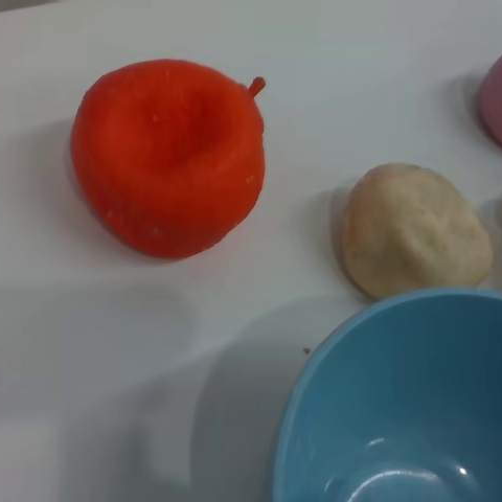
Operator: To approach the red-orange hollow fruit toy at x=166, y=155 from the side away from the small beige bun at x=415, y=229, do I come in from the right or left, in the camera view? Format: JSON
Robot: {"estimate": "left"}
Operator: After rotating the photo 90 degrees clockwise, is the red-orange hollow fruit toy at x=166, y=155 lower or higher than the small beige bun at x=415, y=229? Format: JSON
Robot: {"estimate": "higher"}
